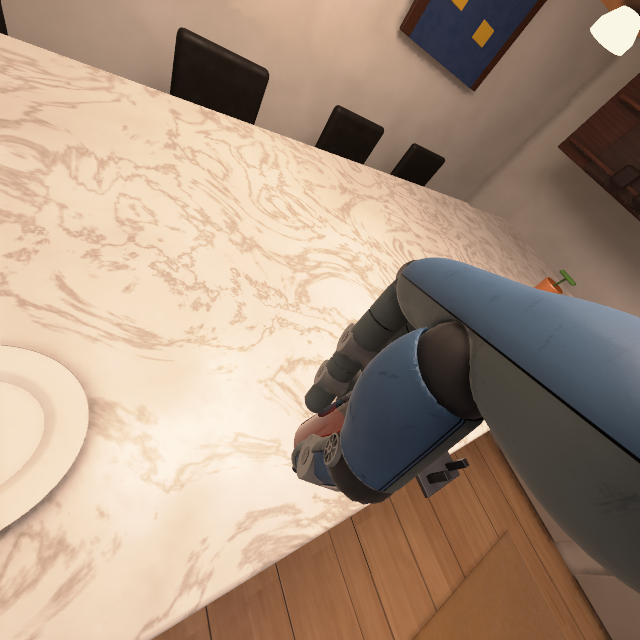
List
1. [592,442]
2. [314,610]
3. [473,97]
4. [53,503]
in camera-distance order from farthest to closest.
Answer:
[473,97]
[314,610]
[53,503]
[592,442]

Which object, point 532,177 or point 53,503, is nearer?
point 53,503

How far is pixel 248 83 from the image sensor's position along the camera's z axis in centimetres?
134.8

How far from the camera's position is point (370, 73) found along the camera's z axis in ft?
5.96

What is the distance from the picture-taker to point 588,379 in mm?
66

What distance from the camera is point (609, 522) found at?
0.202ft

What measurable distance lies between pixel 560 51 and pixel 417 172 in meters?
1.34

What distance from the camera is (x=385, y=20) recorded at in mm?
1609

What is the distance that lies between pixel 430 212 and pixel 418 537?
1836 mm

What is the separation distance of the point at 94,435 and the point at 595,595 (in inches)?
115.16

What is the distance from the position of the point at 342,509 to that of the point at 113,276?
64.8 centimetres

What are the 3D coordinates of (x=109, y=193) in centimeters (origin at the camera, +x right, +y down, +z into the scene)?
(-50.1, -30.1, 69.6)

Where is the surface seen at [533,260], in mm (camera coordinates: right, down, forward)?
(1779, -496, 2437)

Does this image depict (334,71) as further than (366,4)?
Yes

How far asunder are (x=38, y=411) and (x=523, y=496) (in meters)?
2.82

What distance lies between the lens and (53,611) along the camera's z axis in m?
0.34

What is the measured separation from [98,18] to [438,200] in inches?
76.65

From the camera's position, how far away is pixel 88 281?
562 mm

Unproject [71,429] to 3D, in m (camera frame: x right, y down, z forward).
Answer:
(-0.359, 0.158, 0.422)

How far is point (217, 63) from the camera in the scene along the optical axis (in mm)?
1246

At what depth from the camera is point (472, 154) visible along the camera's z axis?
9.055 feet

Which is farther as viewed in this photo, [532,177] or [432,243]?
[532,177]

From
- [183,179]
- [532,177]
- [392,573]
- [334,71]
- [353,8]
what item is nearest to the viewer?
[183,179]
